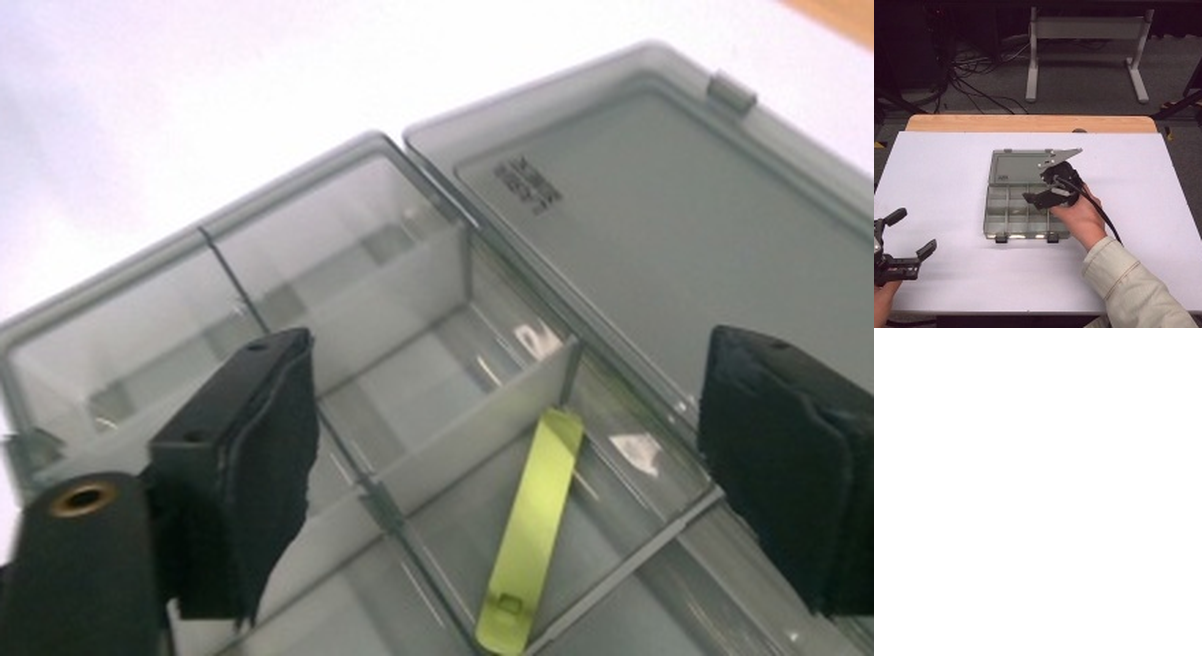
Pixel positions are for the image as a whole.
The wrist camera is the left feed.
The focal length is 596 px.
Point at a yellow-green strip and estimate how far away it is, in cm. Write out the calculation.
Position in the image: (533, 528)
Endpoints: (507, 526), (554, 539)
Span in the image = √((554 − 507)² + (539 − 526)²) = 49 px
Real span ≈ 1.3 cm
Distance from the camera = focal length × real span / span in the image = 596 × 1.3 / 49 = 15.8 cm
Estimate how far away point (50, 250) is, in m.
0.23
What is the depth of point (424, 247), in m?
0.17
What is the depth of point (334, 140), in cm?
25.2
